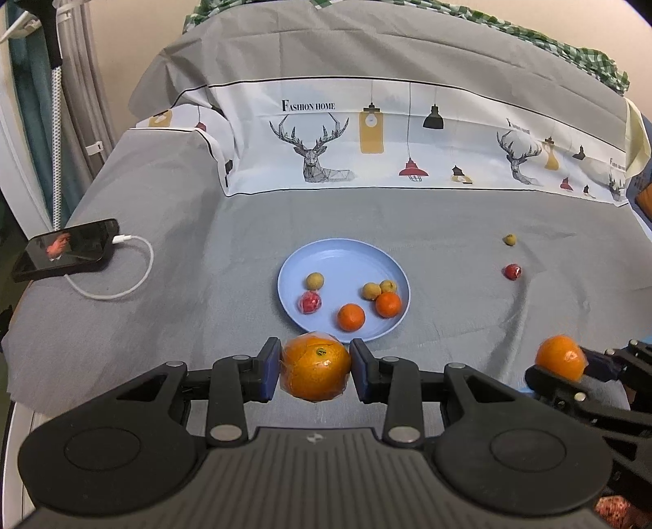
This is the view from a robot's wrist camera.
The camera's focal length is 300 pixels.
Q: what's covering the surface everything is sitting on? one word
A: cloth
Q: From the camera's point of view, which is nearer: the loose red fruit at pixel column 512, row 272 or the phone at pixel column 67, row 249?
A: the phone
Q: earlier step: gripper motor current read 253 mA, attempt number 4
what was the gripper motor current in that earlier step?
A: the gripper motor current was 253 mA.
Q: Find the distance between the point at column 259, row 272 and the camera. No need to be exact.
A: 497 millimeters
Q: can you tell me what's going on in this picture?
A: a black gripper is holding a wrapped orange in front of a plate of small fruits, while a second robot arm on the right is by another orange.
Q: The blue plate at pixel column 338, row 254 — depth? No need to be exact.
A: 520 millimeters
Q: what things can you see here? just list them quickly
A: fruits, plate, phone, white cable, cloth, robot grippers
